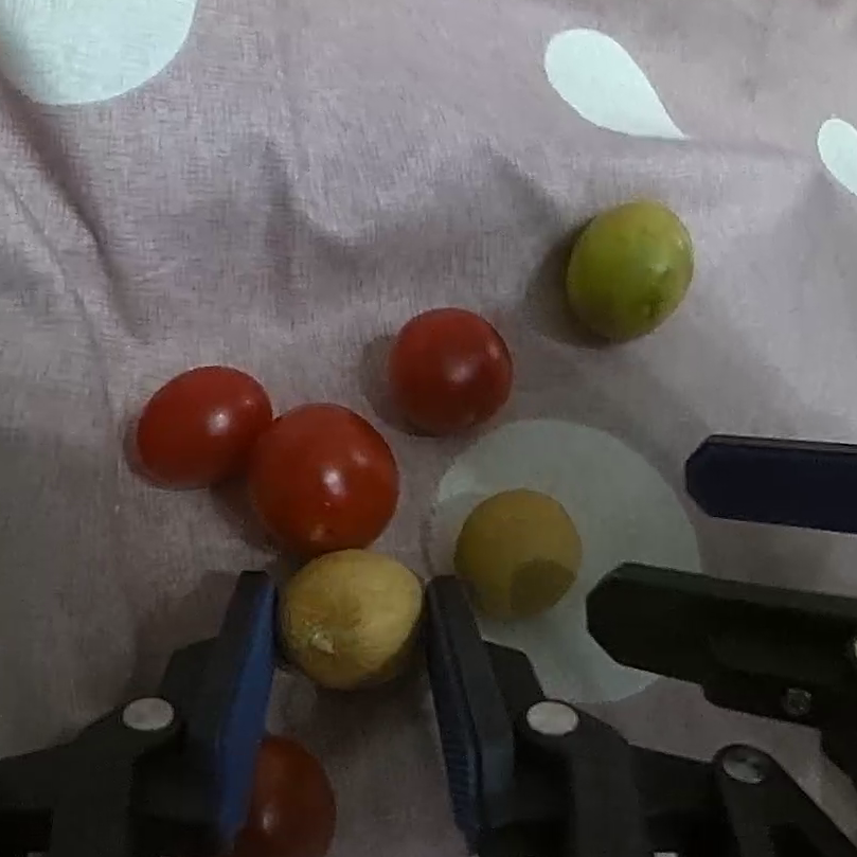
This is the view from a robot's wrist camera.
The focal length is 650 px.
Prompt: Treating the picture as a map oriented with north at the top, which is further south: the yellow-green fruit at (630,262) or the yellowish fruit at (354,606)?
1) the yellow-green fruit
2) the yellowish fruit
Response: 2)

Prompt: Scanning upward from the bottom edge of the image, which of the yellow-green fruit at (630,262) or the yellowish fruit at (354,606) do you hit last?
1) the yellowish fruit
2) the yellow-green fruit
Response: 2)

Prompt: Would the yellow-green fruit at (630,262) have to move rightward in the picture to reach its centre?
1) no
2) yes
Response: 1)

Prompt: To pan the camera from the yellow-green fruit at (630,262) toward the yellowish fruit at (354,606), which way should it not turn, right or left?
1) left
2) right
Response: 2)

